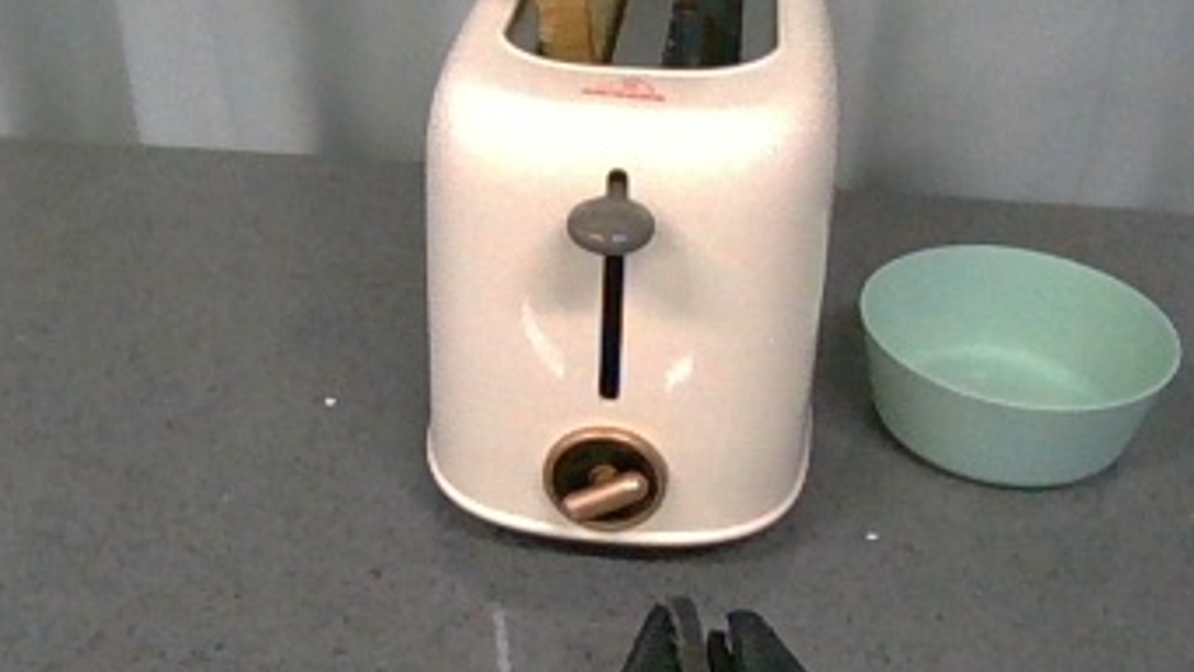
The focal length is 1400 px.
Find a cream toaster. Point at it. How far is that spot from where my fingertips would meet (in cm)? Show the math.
Where the fingertips would meet: pixel (691, 657), depth ≈ 10.2 cm
Cream toaster: pixel (628, 204), depth ≈ 38.6 cm
Forward = object depth - fingertip depth = 38.6 - 10.2 = 28.4 cm
Right of the fingertips ≈ 0.7 cm
Down from the fingertips ≈ -6.5 cm
Straight-line distance = √(forward² + right² + down²) = √(28.4² + 0.7² + (-6.5)²) = 29.1 cm
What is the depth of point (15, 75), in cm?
77.5
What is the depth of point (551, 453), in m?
0.441
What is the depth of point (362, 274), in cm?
65.2
